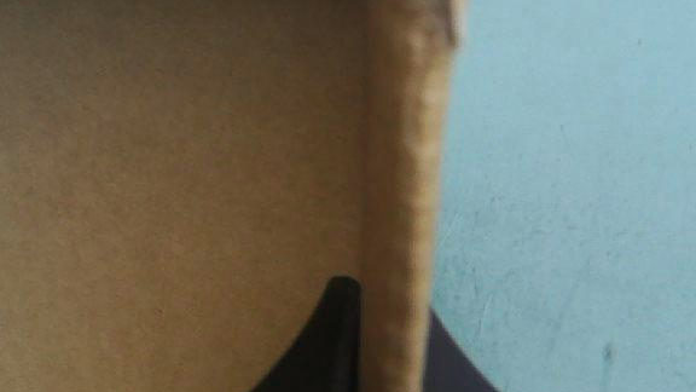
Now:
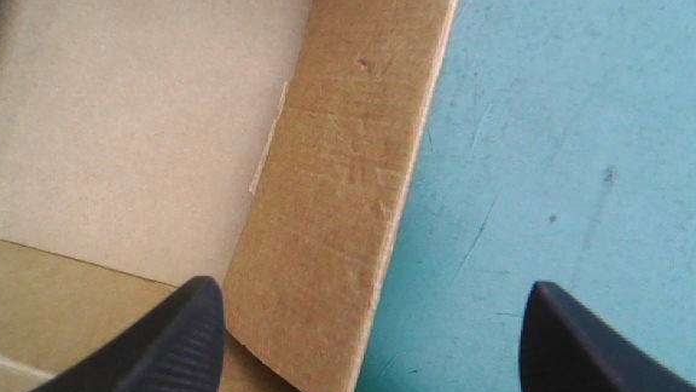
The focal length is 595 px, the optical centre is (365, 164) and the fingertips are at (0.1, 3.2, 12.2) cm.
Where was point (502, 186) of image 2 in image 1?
[511, 371]
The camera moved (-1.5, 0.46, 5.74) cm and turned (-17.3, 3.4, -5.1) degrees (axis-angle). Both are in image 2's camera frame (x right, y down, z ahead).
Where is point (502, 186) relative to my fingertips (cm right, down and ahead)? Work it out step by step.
Match in image 1: (511, 371)
Lens distortion: small
Corrected for the turn = (511, 371) rotated by (17.3, -3.4, 5.1) degrees = (457, 192)
Parallax in x = 457 - 502 = -45 px
Pixels from centre = 457 - 365 = 92 px
Depth = (focal length * move right - pixels from centre * move ahead) / parallax = (595 * (-1.5) - 92 * 5.74) / (-45) = (-892.5 - 528.08) / (-45) = -1420.58 / (-45) = 31.6 cm
Right of the camera = (x - centre x) * depth / focal length = (502 - 365) * 31.6 / 595 = 7.3 cm
Down from the camera = (y - centre y) * depth / focal length = (186 - 164) * 31.6 / 595 = 1.2 cm
From the fingertips = (right, down, depth) - fingertips = (7.3, 1.2, 31.6) - (0.1, 3.2, 12.2) = (7.2, -2.0, 19.4) cm
Would the fingertips close on that exact spot? no
